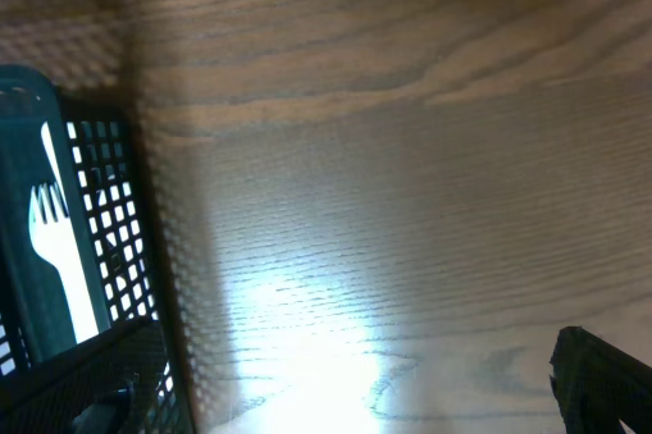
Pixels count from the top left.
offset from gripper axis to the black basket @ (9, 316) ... Left: 0.233 m, down: 0.114 m
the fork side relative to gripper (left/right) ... Left
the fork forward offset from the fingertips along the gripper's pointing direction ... 0.166 m
